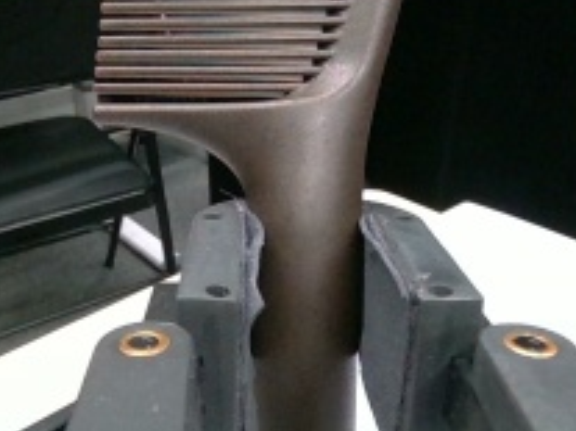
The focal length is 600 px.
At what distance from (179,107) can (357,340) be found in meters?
0.051

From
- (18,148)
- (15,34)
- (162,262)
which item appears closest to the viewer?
(15,34)

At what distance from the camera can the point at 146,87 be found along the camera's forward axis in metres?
0.102

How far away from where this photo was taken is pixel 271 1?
3.99 inches

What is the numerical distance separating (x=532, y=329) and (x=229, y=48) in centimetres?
6.4

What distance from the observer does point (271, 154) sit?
0.326 ft

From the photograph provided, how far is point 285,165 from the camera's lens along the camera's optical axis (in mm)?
99

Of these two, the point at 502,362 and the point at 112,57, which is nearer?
the point at 502,362

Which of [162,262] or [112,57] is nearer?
[112,57]

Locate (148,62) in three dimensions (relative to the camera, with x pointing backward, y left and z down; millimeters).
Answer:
(-103, 24, -26)

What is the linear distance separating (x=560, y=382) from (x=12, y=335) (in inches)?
54.20

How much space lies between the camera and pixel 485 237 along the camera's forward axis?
46.4 centimetres

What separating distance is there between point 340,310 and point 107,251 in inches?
61.38

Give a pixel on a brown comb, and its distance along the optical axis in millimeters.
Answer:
(304,268), 101 millimeters

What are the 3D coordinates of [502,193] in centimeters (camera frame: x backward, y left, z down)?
(-110.0, -38.1, -3.8)

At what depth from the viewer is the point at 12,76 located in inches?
33.93

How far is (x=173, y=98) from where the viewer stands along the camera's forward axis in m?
0.103

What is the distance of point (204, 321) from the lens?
0.078m
